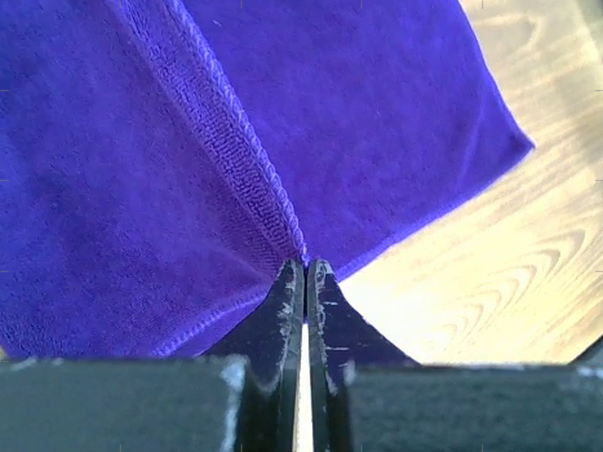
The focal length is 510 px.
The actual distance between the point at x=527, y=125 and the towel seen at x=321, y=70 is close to 183 millimeters.
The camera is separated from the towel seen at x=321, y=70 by 315 millimeters.
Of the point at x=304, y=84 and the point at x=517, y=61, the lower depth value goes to the point at x=304, y=84.
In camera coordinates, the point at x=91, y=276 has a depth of 230 millimeters.
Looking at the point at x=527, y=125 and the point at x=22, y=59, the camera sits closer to the point at x=22, y=59.
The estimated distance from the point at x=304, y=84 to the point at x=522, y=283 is 209 millimeters.
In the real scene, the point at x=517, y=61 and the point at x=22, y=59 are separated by 352 millimeters, point to point.
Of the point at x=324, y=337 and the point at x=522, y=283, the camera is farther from the point at x=522, y=283.
